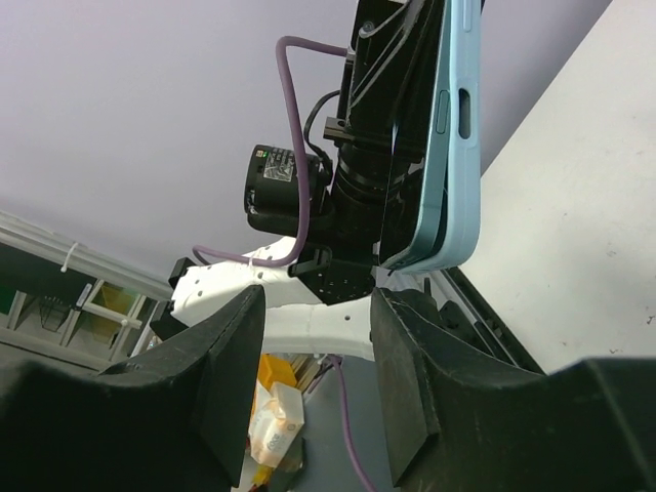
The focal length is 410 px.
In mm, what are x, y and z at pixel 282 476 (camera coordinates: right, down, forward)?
(-90, 481, 831)

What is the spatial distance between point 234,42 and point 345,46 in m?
0.165

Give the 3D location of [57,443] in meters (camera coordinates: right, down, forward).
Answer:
(-0.026, 0.019, 0.038)

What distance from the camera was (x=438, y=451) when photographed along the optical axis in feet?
0.214

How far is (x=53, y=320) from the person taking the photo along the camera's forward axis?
99.76 inches

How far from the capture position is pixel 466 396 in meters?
0.052

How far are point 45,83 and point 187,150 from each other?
20.8cm

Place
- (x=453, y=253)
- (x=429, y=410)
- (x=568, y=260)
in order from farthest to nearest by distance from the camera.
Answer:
(x=568, y=260), (x=453, y=253), (x=429, y=410)

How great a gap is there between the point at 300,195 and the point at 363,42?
0.107 meters

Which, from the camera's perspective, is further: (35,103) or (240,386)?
(35,103)

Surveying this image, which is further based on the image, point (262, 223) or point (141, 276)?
point (141, 276)

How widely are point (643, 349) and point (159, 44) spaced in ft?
2.208

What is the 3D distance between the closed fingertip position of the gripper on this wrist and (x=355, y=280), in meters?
0.206

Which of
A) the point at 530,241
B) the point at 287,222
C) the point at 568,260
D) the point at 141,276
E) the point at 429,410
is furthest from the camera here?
the point at 141,276

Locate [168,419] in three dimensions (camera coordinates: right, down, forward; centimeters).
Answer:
(-2.2, 2.4, 5.6)

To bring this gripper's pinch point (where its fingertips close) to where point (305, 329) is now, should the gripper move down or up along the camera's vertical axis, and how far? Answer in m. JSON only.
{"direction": "down", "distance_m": 0.083}

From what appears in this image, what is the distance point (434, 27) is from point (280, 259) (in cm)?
24.8

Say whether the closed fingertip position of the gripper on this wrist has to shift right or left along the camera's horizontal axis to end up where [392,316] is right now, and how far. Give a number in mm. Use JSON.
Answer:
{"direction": "right", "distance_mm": 21}

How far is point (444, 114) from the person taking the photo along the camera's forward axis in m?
0.147

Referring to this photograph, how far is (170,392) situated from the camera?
0.185ft

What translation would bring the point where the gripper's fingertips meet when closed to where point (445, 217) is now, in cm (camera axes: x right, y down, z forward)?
(4.5, -2.8, -0.8)

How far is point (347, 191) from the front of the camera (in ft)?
0.966

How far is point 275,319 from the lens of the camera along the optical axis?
0.493 meters

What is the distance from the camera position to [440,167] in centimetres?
14.5

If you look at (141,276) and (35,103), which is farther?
(141,276)

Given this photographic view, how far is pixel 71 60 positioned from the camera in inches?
21.99

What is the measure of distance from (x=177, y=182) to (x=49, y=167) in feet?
0.629
